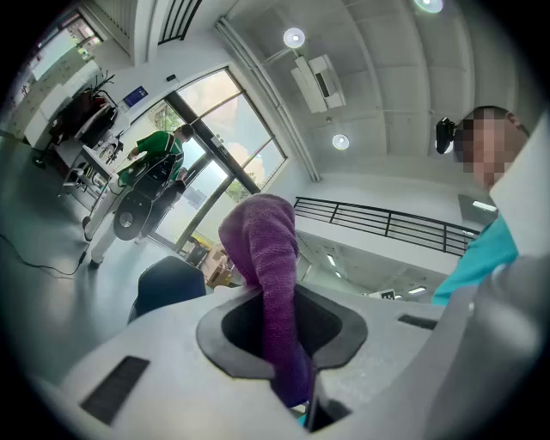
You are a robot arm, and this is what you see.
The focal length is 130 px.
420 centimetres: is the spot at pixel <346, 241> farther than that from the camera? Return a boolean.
false
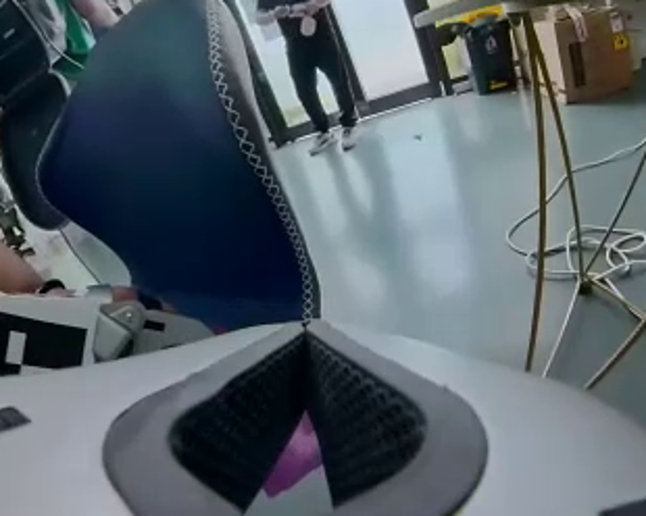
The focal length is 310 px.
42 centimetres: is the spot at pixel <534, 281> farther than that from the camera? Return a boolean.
true
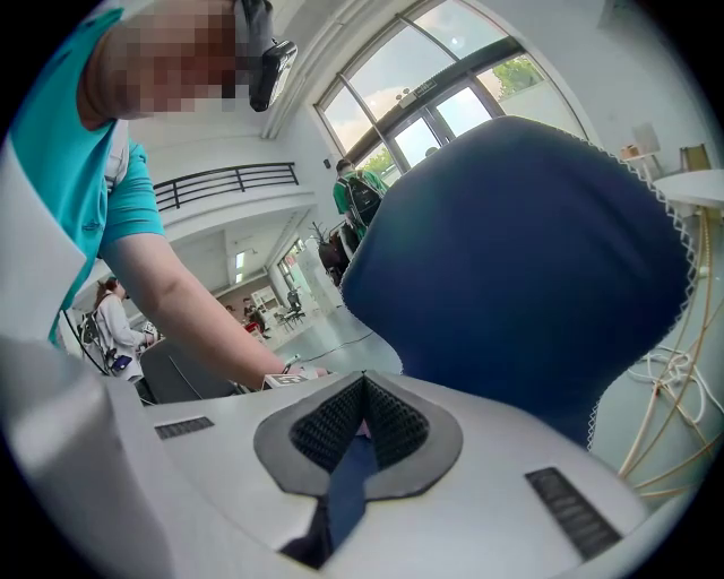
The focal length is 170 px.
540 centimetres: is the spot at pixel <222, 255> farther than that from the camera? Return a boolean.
false
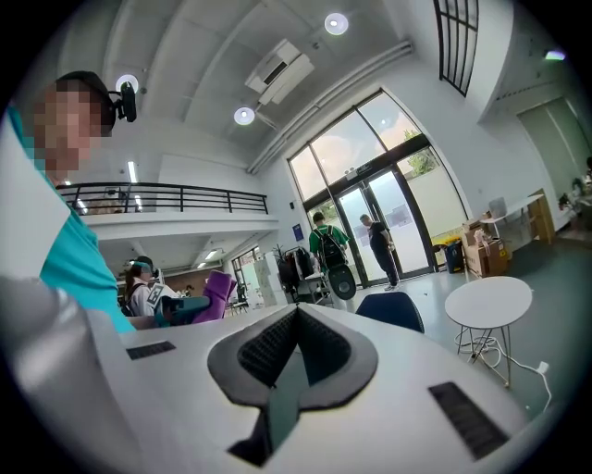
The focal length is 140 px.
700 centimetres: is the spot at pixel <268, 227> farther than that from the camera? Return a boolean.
false
